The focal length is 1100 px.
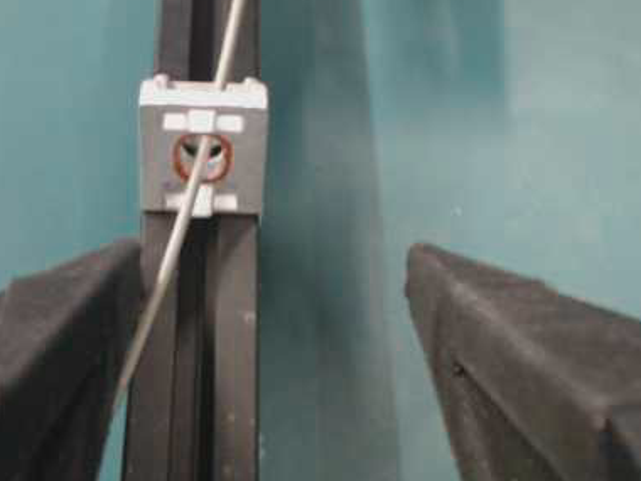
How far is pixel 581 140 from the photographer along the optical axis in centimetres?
24.8

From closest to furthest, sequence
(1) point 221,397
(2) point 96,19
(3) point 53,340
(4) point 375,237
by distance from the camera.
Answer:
(3) point 53,340 → (1) point 221,397 → (4) point 375,237 → (2) point 96,19

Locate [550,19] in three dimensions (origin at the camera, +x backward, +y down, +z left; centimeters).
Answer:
(-27.0, -5.3, -5.5)

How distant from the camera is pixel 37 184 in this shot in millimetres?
224

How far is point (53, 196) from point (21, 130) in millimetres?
19

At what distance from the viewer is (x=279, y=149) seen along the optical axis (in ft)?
0.780

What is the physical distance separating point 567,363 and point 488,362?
0.066 ft

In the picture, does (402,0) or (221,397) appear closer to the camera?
(221,397)

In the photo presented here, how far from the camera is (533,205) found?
23.7cm

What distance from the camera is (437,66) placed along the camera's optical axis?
257 millimetres

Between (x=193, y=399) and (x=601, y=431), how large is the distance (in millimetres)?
91

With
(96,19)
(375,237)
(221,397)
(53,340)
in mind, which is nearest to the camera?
(53,340)

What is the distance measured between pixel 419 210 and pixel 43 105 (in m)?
0.085

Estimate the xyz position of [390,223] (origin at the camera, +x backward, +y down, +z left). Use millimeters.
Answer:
(-230, -4, -14)

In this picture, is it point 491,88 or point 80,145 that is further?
point 491,88

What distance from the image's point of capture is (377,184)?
235 millimetres

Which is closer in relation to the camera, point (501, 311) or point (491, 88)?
point (501, 311)

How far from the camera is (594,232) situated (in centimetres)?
23.4

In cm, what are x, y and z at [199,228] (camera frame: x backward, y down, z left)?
(-18.2, -0.2, 2.0)

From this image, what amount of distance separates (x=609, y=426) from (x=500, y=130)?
170mm

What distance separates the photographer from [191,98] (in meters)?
0.158

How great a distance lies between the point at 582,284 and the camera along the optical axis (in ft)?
0.743
